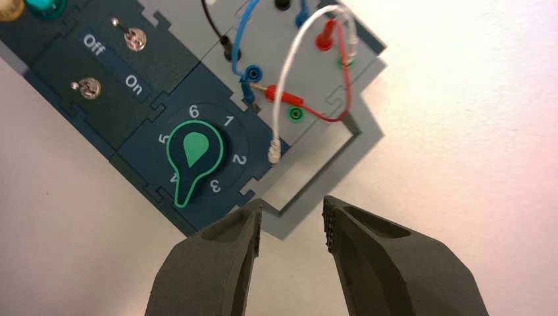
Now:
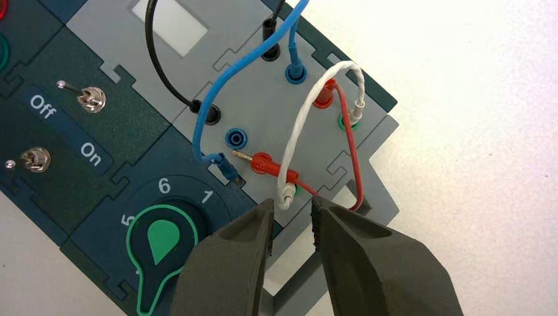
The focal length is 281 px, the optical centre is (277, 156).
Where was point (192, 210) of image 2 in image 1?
[218, 129]
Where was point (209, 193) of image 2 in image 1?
[230, 118]
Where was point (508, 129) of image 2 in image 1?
[486, 85]
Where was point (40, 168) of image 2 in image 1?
[93, 95]
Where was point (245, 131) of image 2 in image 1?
[260, 68]
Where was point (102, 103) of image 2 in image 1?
[143, 43]
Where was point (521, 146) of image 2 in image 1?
[495, 100]
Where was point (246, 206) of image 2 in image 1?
[260, 130]
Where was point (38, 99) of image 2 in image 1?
[90, 38]
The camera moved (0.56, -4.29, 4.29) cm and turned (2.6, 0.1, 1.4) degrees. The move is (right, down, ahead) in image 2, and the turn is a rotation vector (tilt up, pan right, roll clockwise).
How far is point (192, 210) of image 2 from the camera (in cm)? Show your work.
Match in image 1: (218, 129)
Lens distortion: small
With the camera's turn undone = (218, 129) rotated by (-2.6, -0.1, -1.4) degrees = (217, 143)
Parallax in y = 143 − 210 = -67 px
Pixels from centre = 143 − 156 = -13 px
Depth = (focal length × move down − pixels from centre × move ahead) / parallax = (281 × (-4.29) − (-13) × 4.29) / (-67) = (-1205.49 − (-55.77)) / (-67) = -1149.72 / (-67) = 17.2 cm
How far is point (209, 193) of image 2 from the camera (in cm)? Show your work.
Match in image 1: (230, 118)
Lens distortion: small
With the camera's turn undone = (230, 118) rotated by (-2.6, -0.1, -1.4) degrees = (229, 132)
Parallax in y = 132 − 193 = -61 px
Pixels from centre = 132 − 156 = -24 px
Depth = (focal length × move down − pixels from centre × move ahead) / parallax = (281 × (-4.29) − (-24) × 4.29) / (-61) = (-1205.49 − (-102.96)) / (-61) = -1102.53 / (-61) = 18.1 cm
